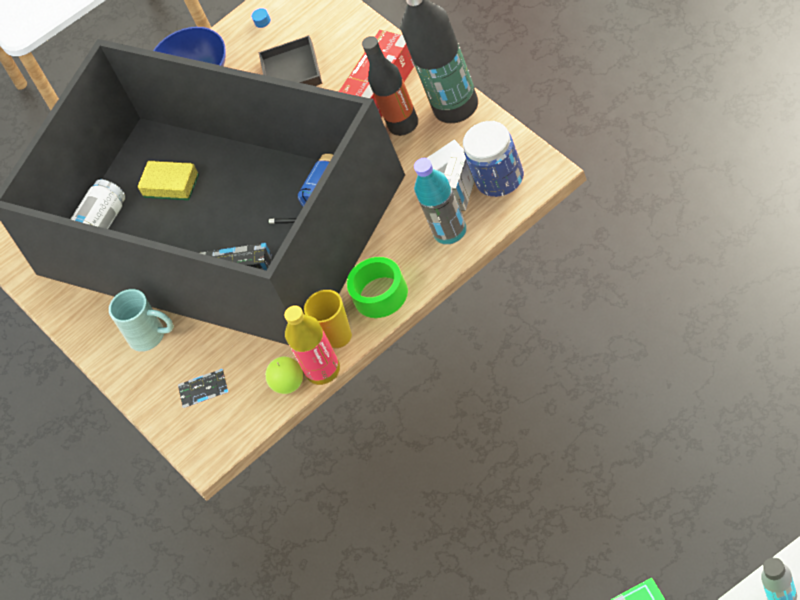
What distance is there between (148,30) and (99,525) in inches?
53.46

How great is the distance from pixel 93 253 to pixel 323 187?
1.495 ft

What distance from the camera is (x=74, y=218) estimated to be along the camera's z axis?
4.350 meters

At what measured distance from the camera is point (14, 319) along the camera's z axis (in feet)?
17.006

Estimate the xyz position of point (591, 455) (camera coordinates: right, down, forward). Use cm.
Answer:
(37.4, 30.4, 458.8)

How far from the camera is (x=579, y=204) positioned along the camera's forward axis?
4.951 metres

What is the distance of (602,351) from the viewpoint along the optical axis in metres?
4.722

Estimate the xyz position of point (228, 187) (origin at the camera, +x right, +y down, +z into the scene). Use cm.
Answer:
(-32.0, -21.0, 438.3)

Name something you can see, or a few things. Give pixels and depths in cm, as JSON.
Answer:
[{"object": "cup", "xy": [330, 316], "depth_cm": 410.7}, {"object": "bottle", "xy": [389, 90], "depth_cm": 424.6}]

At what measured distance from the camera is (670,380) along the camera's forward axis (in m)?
4.640

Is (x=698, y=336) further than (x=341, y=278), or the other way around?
(x=698, y=336)

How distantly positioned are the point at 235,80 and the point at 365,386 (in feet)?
2.765

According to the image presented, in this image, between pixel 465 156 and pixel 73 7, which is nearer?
pixel 465 156

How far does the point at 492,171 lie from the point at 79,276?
0.790 m

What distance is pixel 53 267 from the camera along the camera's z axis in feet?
14.179

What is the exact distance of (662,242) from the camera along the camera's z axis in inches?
190.46

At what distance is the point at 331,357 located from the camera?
13.243 ft

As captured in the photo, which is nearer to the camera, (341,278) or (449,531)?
(341,278)
